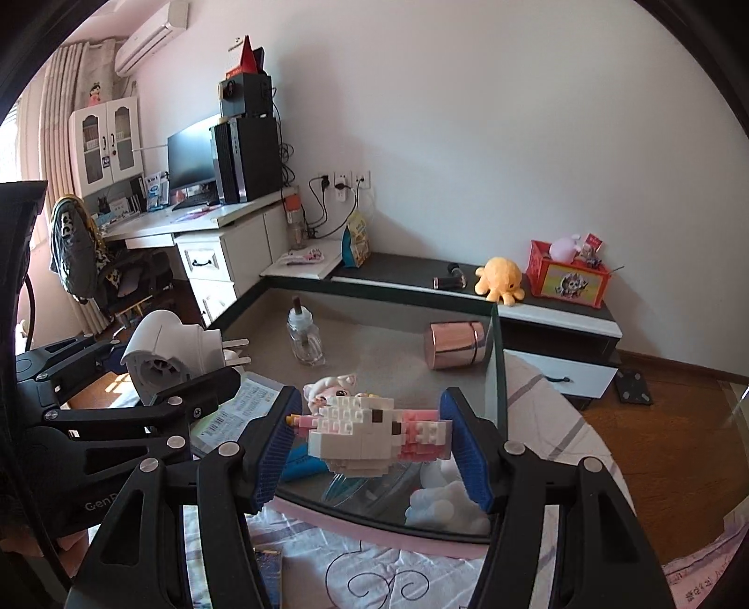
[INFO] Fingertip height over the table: 10 cm
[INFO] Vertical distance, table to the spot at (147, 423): 12 cm
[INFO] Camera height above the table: 20 cm
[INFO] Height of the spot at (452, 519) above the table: 5 cm
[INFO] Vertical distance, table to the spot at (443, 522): 5 cm
